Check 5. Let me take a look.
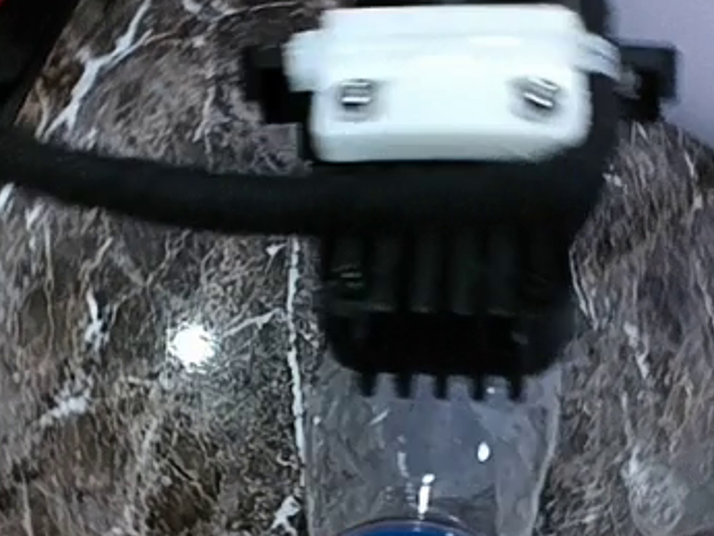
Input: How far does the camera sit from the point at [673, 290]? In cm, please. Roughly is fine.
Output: About 58 cm
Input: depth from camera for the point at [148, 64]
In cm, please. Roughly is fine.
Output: About 44 cm
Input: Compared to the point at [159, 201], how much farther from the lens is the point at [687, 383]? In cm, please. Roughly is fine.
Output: About 45 cm
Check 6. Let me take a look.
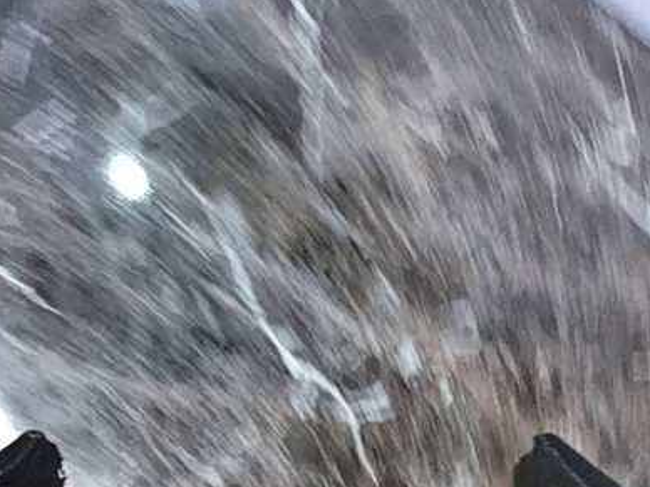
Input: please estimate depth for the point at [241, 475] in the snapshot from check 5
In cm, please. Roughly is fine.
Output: About 35 cm
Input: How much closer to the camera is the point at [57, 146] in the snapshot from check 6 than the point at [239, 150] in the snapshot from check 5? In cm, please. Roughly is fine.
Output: 8 cm
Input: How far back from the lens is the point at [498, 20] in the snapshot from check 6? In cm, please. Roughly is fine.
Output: About 40 cm
